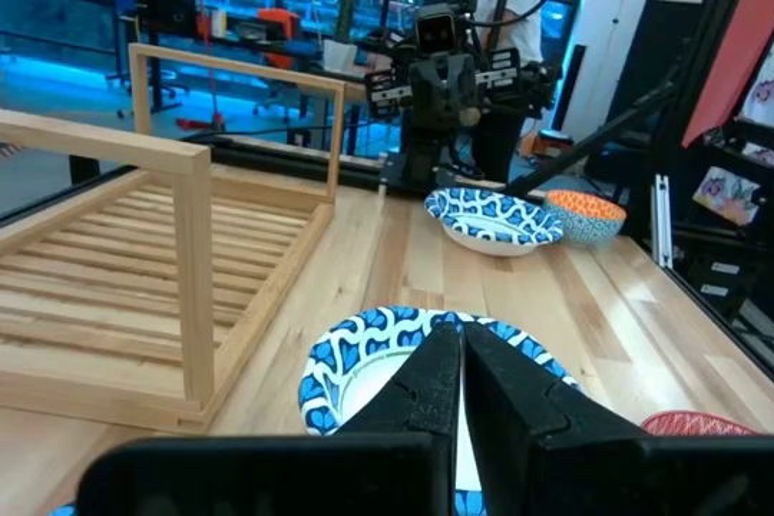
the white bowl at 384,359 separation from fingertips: 24.8 cm.
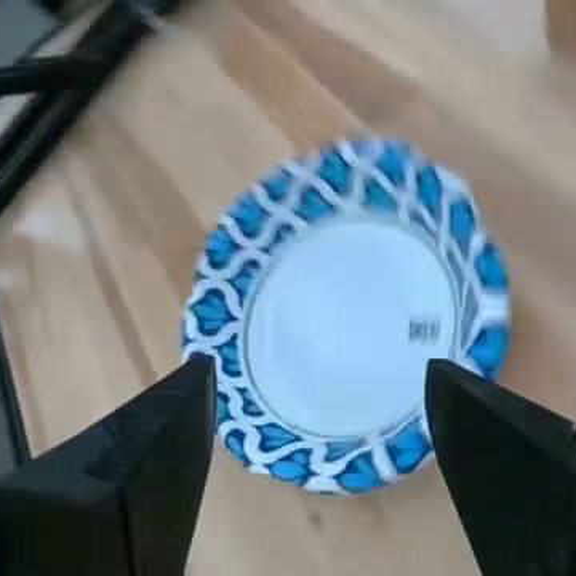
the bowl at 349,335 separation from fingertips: 16.7 cm.
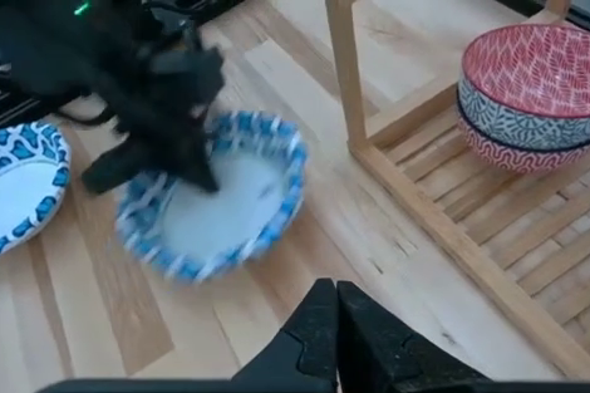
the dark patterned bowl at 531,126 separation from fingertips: 24.7 cm.
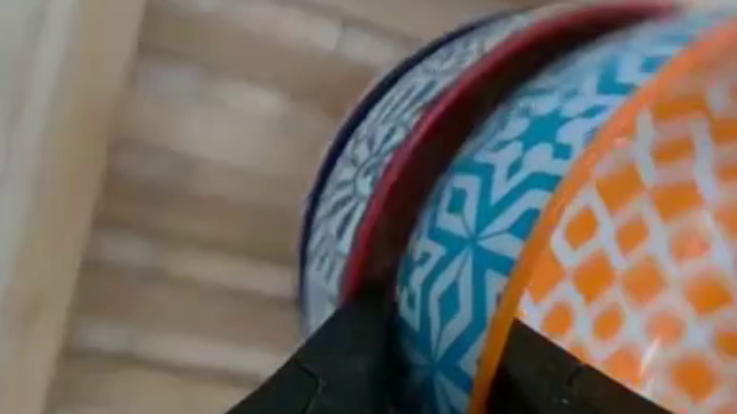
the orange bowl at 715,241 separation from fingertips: 7.3 cm.
